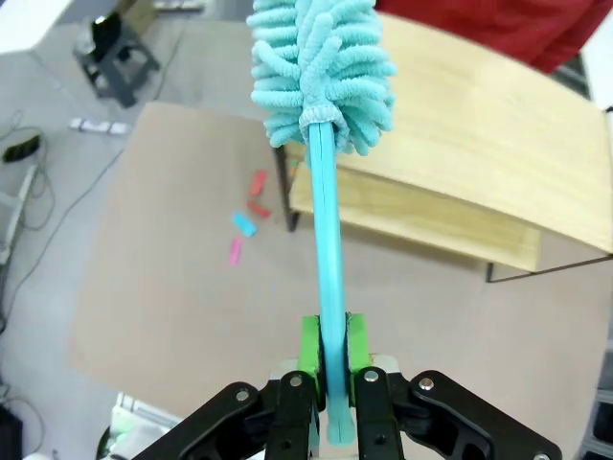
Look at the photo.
range to the cyan duster @ (x=326, y=219) (metres) ... 0.127
distant one of the shelf @ (x=461, y=143), the loose scraps @ (x=245, y=219) ... loose scraps
estimated depth of the surface at (x=249, y=399) (metres) ... 0.095
depth reading for the table @ (x=171, y=287) (metres) ... 0.608
nearer the camera, the surface at (x=380, y=331) or the surface at (x=442, y=240) ... surface at (x=442, y=240)
